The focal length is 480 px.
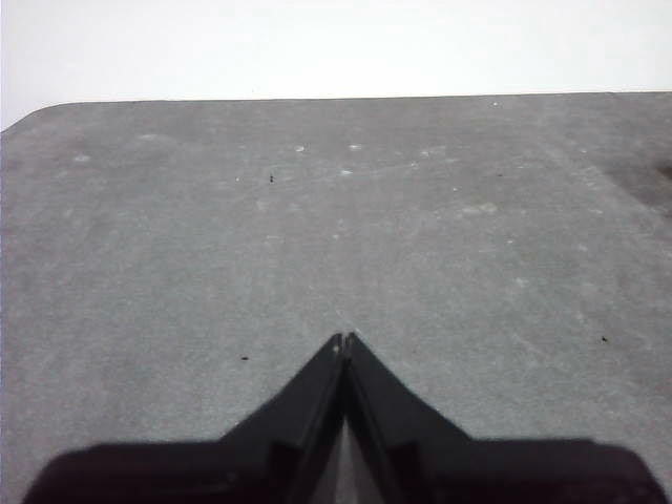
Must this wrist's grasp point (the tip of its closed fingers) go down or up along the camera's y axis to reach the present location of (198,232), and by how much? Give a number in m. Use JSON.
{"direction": "up", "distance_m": 0.044}

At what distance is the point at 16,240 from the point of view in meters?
0.388

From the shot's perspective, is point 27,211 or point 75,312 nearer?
point 75,312

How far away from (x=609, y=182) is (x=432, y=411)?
1.521ft

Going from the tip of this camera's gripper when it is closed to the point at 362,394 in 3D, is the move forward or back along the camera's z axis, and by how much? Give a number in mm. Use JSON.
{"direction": "back", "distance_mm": 37}

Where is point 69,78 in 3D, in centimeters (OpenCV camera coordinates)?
(-38.3, -24.4, 67.0)

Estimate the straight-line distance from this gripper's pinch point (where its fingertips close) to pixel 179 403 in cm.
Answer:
16.0

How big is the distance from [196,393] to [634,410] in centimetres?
23.3

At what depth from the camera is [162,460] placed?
0.180 ft

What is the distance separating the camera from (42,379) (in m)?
0.270

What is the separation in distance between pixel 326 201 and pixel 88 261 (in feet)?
0.661

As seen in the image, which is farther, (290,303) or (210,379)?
(290,303)

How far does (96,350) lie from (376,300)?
0.177 meters

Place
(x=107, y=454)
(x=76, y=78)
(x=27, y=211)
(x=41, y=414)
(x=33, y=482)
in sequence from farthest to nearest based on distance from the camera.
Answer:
(x=76, y=78) → (x=27, y=211) → (x=41, y=414) → (x=33, y=482) → (x=107, y=454)

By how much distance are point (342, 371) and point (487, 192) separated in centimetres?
38.0

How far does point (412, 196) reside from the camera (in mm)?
448

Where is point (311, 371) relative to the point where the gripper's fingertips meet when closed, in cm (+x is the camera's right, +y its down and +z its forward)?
(-0.7, -0.1, -2.7)

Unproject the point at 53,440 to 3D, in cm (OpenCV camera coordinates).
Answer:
(-14.4, 9.3, 23.8)

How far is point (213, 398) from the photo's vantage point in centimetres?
25.8

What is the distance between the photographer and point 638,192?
45.1 centimetres

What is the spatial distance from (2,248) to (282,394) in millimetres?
385

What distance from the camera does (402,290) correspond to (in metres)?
0.334

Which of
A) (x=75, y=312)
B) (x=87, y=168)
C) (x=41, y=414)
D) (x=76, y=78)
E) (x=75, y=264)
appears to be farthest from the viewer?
(x=76, y=78)

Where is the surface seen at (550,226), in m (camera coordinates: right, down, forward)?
(0.174, -0.022, 0.403)

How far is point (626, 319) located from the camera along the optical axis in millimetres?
308

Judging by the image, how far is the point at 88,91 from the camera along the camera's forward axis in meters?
0.682

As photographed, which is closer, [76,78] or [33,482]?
[33,482]
